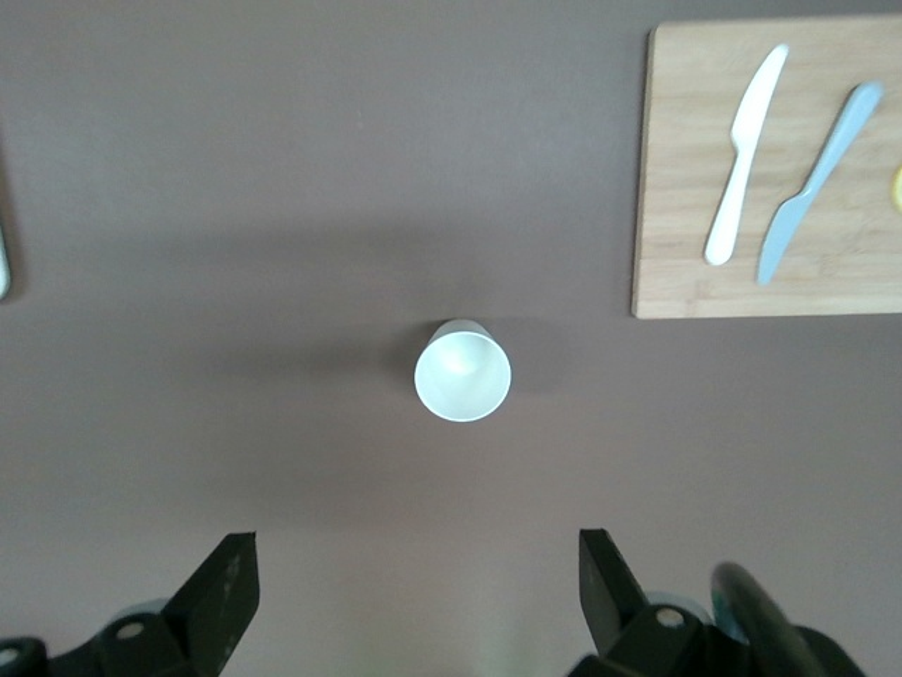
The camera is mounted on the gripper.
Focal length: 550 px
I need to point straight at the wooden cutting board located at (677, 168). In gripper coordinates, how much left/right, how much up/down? It's 20.2 centimeters to the right and 17.0 centimeters up.
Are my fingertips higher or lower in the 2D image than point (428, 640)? The fingertips are higher in the 2D image.
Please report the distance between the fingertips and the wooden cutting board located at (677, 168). Something like 41.0 centimeters.
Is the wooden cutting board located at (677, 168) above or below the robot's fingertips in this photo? In the photo, the wooden cutting board located at (677, 168) is above the robot's fingertips.
